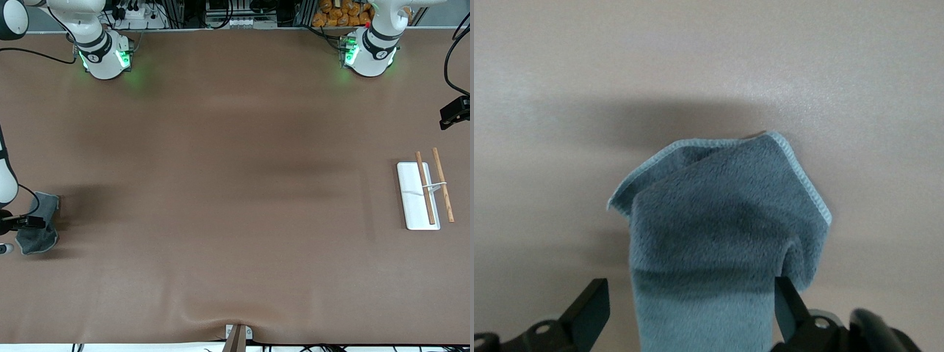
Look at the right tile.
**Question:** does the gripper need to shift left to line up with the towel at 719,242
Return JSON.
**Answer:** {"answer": false}

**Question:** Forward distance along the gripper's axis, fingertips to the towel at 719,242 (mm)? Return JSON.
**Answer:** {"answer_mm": 8}

